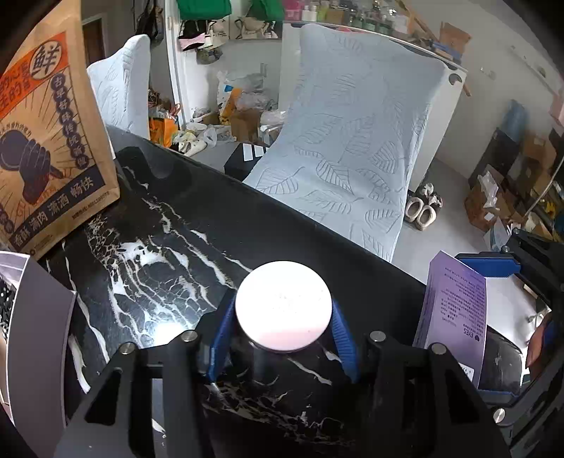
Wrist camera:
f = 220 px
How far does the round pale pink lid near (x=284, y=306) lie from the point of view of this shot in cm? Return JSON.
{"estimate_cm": 10.3}

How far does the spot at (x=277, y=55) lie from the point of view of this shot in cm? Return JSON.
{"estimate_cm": 138.7}

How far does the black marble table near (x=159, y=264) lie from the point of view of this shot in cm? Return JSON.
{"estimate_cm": 13.8}

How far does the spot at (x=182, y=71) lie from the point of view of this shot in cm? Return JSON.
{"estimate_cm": 121.4}

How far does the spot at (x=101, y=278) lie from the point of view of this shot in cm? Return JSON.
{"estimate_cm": 12.6}

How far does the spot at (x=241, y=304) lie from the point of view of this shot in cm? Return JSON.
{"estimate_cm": 10.3}

